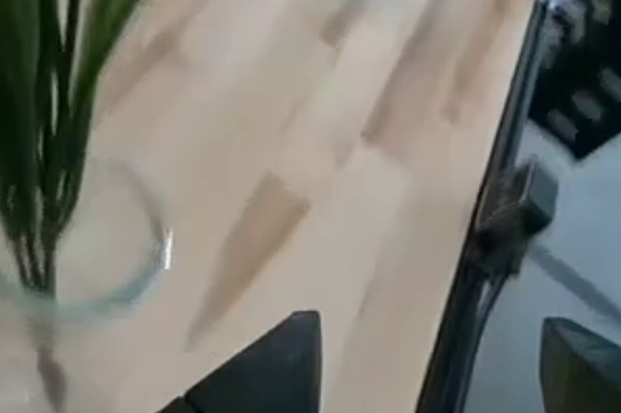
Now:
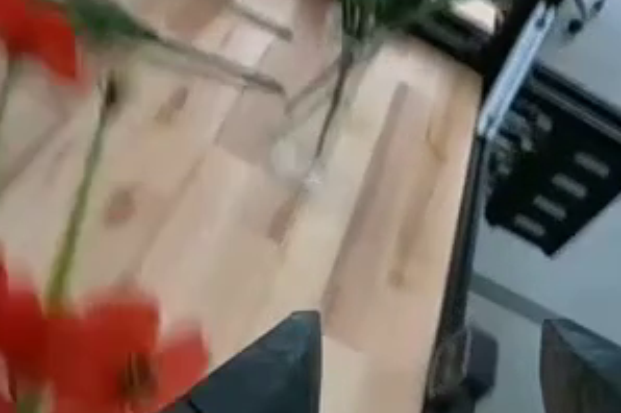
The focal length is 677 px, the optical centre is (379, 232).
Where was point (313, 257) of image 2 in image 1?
[367, 67]
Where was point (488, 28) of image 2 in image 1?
out of view
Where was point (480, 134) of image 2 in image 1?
[542, 0]
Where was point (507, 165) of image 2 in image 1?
[552, 55]
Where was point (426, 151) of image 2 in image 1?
out of view
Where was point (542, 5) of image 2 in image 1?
out of view
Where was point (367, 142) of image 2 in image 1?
out of view
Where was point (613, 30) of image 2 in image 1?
out of view
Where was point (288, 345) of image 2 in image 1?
on the gripper
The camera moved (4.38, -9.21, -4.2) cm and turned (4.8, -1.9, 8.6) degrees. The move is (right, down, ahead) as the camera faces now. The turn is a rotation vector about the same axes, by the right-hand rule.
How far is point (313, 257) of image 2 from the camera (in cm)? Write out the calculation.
Same point in image 1: (367, 67)
Lens distortion: small
Without the rotation = (367, 67) rotated by (-4.8, 1.9, -8.6) degrees = (369, 128)
Shift in y = 128 - 257 = -129 px
Pixels from centre = 128 - 232 = -104 px
Depth = (focal length * move down - pixels from centre * move ahead) / shift = (677 * (-9.21) - (-104) * (-4.2)) / (-129) = (-6235.17 - 436.8) / (-129) = -6671.97 / (-129) = 51.7 cm
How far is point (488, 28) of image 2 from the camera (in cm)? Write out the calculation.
Same point in image 1: out of view, so can't triangulate
Estimated depth: about 82.2 cm
